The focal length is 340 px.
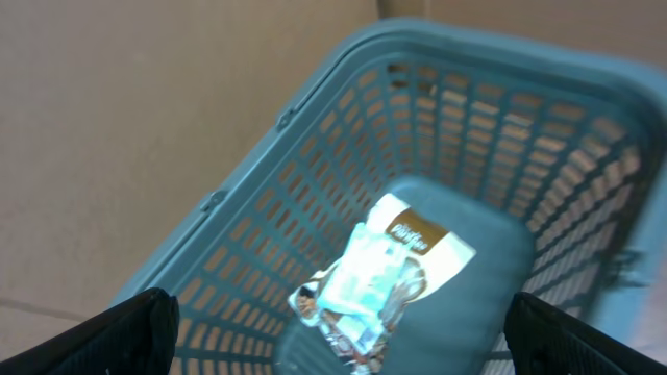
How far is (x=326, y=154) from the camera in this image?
0.395 meters

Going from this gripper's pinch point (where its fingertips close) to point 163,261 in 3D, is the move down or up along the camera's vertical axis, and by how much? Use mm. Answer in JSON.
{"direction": "down", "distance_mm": 28}

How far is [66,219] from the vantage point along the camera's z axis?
372mm

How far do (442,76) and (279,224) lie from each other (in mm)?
239

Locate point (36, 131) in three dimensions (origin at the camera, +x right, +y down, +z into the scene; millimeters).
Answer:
(-283, -54, 318)

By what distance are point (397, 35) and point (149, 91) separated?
0.283m

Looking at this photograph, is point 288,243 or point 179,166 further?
point 179,166

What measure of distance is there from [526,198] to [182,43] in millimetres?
455

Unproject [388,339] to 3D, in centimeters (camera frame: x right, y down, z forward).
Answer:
(6.7, 18.9, 42.3)

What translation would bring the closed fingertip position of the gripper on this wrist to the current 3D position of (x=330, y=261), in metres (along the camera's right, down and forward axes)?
(-0.005, 0.072, 0.391)

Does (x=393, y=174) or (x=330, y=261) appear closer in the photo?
(x=330, y=261)

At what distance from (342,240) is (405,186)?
13.8 cm

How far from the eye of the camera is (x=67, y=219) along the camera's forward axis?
1.223 ft

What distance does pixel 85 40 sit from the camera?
318 mm

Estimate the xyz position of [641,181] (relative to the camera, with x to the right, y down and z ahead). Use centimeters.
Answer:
(22.7, -0.5, 24.8)

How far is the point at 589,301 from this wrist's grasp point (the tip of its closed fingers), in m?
0.222

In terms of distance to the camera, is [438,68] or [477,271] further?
[477,271]

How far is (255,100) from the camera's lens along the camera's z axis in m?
0.512

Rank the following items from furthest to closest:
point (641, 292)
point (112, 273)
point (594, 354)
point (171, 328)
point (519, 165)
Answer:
point (112, 273)
point (519, 165)
point (641, 292)
point (171, 328)
point (594, 354)

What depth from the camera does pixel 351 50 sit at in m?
0.359

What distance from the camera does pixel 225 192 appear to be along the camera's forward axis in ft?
1.015

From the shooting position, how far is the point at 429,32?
0.333 metres

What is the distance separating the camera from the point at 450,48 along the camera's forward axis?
33.2 cm

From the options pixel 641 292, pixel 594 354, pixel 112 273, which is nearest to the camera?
pixel 594 354

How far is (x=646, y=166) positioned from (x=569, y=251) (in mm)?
111

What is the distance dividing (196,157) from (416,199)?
33.1 centimetres

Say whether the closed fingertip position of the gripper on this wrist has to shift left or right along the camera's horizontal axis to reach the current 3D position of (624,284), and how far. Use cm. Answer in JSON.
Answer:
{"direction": "right", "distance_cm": 17.0}
